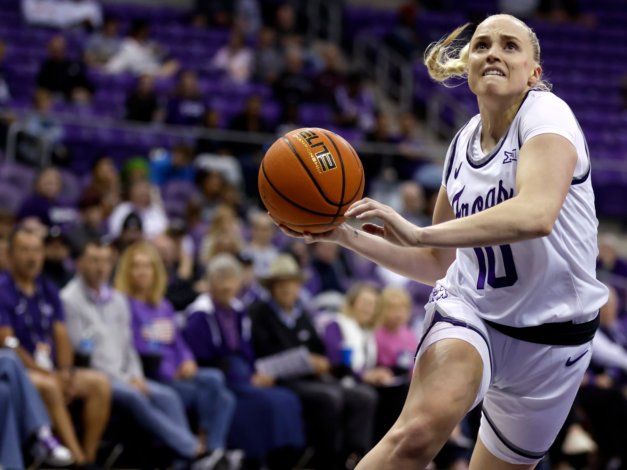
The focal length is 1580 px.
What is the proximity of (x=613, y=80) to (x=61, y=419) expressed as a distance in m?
20.3

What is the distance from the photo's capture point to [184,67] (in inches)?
962

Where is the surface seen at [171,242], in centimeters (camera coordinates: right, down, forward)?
(-133, 7, 1479)

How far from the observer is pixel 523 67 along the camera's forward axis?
5.56 meters

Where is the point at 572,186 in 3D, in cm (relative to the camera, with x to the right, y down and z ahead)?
(89, -17, 544)

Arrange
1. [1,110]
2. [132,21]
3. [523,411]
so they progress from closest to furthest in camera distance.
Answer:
[523,411] → [1,110] → [132,21]

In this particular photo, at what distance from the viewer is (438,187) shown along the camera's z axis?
68.0 feet

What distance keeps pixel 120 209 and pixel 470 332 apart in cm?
1103

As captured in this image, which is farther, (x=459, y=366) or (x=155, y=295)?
(x=155, y=295)

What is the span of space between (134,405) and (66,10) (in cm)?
1445

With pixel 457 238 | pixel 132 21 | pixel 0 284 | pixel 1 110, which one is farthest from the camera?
pixel 132 21

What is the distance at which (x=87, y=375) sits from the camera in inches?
425

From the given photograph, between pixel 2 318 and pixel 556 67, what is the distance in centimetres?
1940

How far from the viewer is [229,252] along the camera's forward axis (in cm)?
1478

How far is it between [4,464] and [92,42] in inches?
570

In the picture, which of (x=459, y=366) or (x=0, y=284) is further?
(x=0, y=284)

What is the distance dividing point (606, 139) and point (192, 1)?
864 cm

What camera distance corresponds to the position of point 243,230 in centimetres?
1785

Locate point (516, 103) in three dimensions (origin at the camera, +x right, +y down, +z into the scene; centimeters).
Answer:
(72, -47, 563)

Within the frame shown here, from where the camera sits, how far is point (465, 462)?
13.2 meters

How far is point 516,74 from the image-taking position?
18.1 ft

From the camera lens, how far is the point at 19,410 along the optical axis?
395 inches

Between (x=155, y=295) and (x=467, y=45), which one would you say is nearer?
(x=467, y=45)
